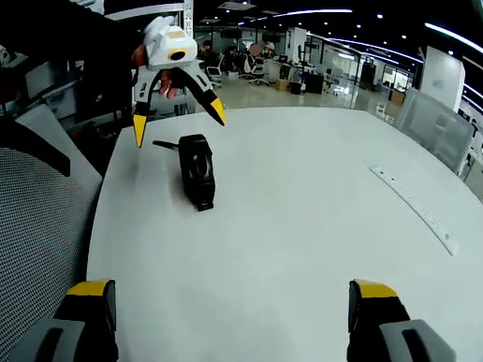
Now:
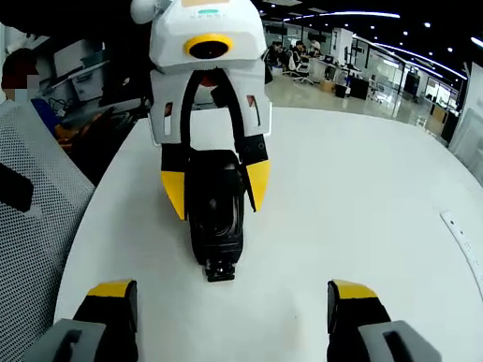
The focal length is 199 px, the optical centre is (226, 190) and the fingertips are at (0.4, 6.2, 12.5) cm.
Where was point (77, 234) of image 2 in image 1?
[96, 210]
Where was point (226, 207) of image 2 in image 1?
[203, 163]
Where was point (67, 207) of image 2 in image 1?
[85, 191]
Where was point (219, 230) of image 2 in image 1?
[200, 172]
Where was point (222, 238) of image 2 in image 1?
[202, 178]
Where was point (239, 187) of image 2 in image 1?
[208, 150]
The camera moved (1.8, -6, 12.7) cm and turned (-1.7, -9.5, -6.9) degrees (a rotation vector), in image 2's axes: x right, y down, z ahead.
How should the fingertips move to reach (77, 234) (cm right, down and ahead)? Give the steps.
Same point in image 1: (96, 210)
Lens distortion: too large to triangulate
Estimated depth: about 19.8 cm
Right of the camera: about -19.1 cm
Down from the camera: about 5.6 cm
Offset = (right, down, depth) - fingertips = (-19.1, 5.6, 19.8) - (0.4, 6.2, 12.5) = (-19.5, -0.6, 7.3) cm
Is that point where the fingertips would close? no
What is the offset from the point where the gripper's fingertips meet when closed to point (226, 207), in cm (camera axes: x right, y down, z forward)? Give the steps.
Same point in image 1: (203, 163)
Lens distortion: small
With the camera's turn undone = (203, 163) rotated by (1.7, 9.5, 6.9) degrees = (240, 156)
Shift in y = 156 - 207 = -51 px
Pixels from centre = 156 - 190 = -34 px
Depth = (focal length * move down - pixels from centre * move ahead) / shift = (199 * (-6) - (-34) * 12.7) / (-51) = (-1194 - (-431.8)) / (-51) = -762.2 / (-51) = 14.9 cm
Right of the camera = (x - centre x) * depth / focal length = (226 - 226) * 14.9 / 199 = 0.0 cm
Down from the camera = (y - centre y) * depth / focal length = (207 - 190) * 14.9 / 199 = 1.3 cm
Offset = (right, down, depth) - fingertips = (0.0, 1.3, 14.9) - (0.4, 6.2, 12.5) = (-0.4, -4.9, 2.4) cm
Is that point where the fingertips would close? no
